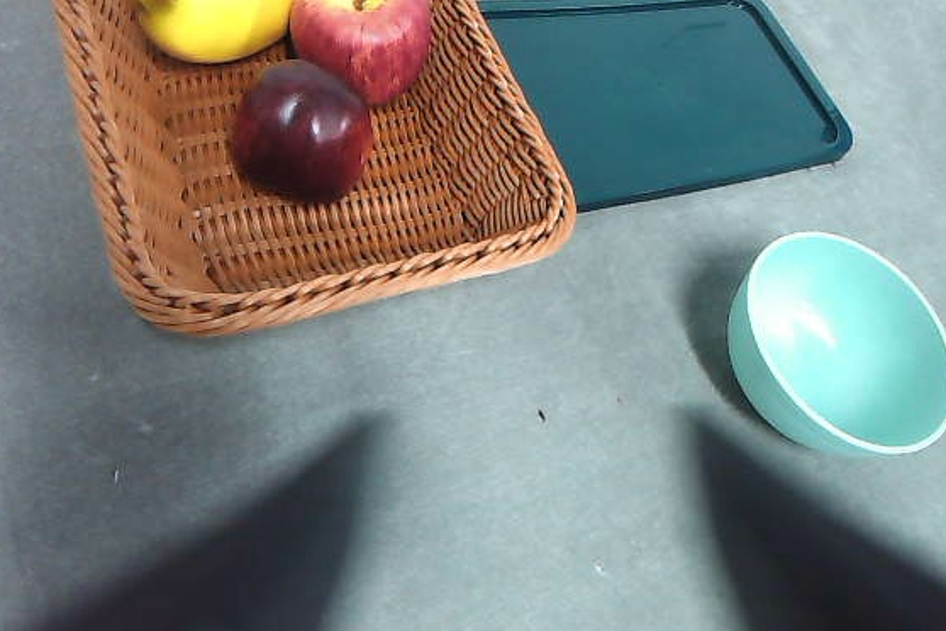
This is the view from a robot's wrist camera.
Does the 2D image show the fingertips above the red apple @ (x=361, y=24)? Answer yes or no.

no

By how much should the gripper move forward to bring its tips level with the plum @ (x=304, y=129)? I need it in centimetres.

22 cm

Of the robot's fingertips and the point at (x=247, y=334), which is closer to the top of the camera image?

the point at (x=247, y=334)

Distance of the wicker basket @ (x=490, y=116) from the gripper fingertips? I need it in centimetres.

29 cm

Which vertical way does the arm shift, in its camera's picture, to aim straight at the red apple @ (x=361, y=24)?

up

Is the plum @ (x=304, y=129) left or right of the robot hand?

left

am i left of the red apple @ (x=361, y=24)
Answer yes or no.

no

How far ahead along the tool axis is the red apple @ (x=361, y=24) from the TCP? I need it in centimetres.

27 cm

